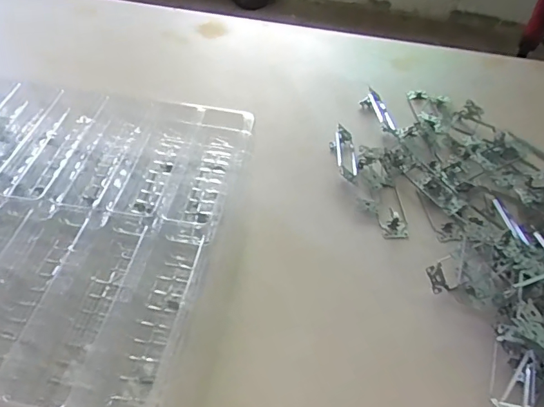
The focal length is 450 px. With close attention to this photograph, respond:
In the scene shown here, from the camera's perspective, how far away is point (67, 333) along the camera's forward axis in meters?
0.36

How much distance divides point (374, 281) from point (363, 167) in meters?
0.18

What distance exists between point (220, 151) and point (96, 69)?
1.374 ft

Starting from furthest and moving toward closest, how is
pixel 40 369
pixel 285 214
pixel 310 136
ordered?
1. pixel 310 136
2. pixel 285 214
3. pixel 40 369

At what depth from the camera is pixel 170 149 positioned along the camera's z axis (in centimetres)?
50.4

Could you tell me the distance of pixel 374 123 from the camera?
703mm

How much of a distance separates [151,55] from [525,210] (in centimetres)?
66.1

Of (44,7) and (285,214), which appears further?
(44,7)

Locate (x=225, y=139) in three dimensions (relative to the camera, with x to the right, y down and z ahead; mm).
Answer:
(-53, -73, 520)

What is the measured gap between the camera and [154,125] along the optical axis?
1.707 feet

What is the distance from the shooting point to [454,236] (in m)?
0.57

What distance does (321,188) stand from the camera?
64.7 cm

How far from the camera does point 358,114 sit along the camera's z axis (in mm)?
729

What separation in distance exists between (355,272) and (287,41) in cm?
51.3

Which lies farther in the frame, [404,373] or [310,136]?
[310,136]

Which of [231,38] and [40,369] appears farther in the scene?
[231,38]

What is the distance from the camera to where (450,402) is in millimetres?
437

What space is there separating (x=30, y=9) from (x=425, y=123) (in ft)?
2.38

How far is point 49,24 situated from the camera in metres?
0.82

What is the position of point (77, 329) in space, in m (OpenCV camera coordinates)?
(-0.156, 0.101, 0.365)

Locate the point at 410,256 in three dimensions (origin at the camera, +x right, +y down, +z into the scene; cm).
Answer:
(17.0, 6.5, 55.5)

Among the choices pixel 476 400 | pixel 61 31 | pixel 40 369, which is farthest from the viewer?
pixel 61 31

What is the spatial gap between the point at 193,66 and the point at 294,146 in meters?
0.26
